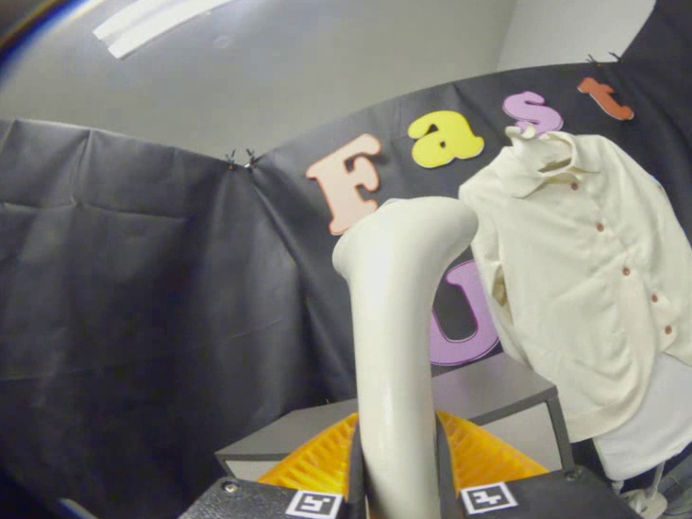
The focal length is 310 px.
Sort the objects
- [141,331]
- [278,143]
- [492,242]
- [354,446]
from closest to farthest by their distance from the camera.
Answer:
[354,446]
[492,242]
[141,331]
[278,143]

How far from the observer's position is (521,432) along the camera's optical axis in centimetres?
25.4

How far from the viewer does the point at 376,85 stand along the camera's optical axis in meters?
2.191

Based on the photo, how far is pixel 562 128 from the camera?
0.767 metres

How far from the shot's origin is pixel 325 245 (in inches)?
37.00

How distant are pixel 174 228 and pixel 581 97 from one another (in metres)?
1.450

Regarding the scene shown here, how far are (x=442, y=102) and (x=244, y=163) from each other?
2.633ft

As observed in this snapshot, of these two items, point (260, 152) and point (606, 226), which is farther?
point (260, 152)

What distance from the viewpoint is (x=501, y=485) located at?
0.054 meters

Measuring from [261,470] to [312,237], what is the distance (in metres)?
0.755

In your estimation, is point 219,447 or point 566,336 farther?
point 219,447

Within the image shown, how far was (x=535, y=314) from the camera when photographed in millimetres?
405

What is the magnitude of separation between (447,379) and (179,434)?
0.560 metres

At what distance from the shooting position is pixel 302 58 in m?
1.763

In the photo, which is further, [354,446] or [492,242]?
[492,242]

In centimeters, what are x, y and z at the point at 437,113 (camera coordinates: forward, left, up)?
(93.1, -29.1, 58.9)

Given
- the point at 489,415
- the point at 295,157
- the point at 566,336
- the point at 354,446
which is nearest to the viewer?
the point at 354,446

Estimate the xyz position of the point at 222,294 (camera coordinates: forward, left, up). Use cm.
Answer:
(74.1, 31.8, -9.6)

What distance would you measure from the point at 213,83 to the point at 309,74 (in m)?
0.712

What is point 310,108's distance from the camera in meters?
2.243

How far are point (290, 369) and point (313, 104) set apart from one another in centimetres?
229.7

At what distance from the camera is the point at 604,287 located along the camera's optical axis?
0.370 m

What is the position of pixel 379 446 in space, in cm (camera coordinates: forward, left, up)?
(9.8, -0.9, -8.3)
